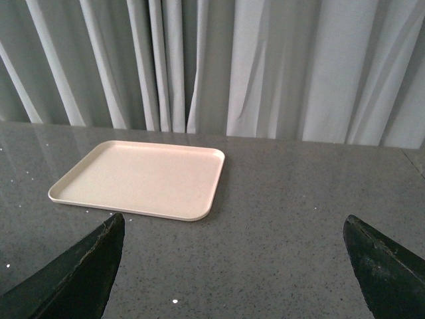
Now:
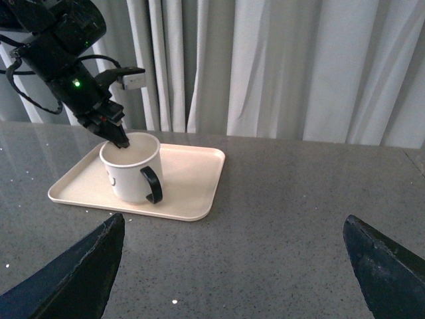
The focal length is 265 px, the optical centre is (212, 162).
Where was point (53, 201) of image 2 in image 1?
[53, 201]
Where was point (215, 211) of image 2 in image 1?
[215, 211]
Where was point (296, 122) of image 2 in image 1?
[295, 122]
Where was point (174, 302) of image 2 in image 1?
[175, 301]
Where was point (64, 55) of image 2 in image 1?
moved
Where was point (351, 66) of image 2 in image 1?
[350, 66]
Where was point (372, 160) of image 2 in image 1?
[372, 160]
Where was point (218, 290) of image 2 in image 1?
[218, 289]
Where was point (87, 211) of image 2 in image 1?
[87, 211]
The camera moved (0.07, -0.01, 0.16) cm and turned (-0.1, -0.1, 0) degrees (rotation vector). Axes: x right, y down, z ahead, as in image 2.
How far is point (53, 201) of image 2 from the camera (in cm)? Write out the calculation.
Same point in image 1: (53, 201)
Lens distortion: small
With the camera's turn undone = (53, 201) rotated by (0.1, 0.1, 0) degrees = (54, 200)
Disparity in x = 54 - 53 = 1 px, too small to triangulate
Depth ~ 47.5 cm
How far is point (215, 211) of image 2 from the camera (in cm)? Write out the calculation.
Same point in image 1: (215, 211)
Lens distortion: small
With the camera's turn undone = (215, 211) rotated by (0.1, 0.1, 0) degrees = (215, 211)
Disparity in x = 215 - 215 = 0 px, too small to triangulate
Depth ~ 44.8 cm
